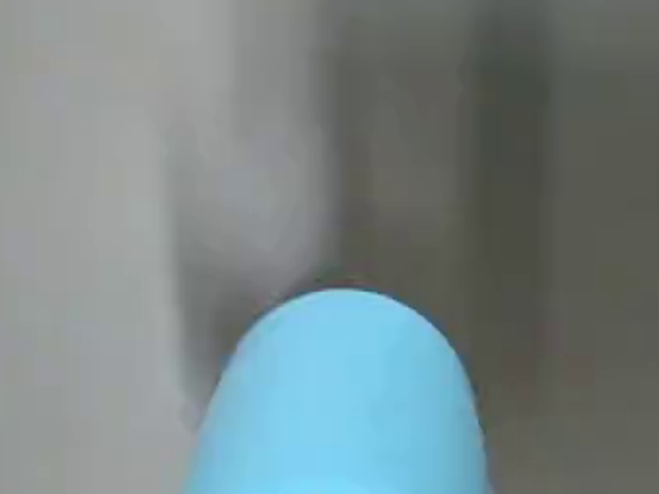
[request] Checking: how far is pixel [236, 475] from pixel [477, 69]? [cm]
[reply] 14.7 centimetres
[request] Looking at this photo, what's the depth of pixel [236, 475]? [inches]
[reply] 4.6 inches
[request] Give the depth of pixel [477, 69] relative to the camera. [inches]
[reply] 8.7 inches
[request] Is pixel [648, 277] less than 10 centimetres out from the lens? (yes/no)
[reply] No
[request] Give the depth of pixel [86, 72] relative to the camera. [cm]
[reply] 22.9 centimetres
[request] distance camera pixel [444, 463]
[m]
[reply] 0.123 metres
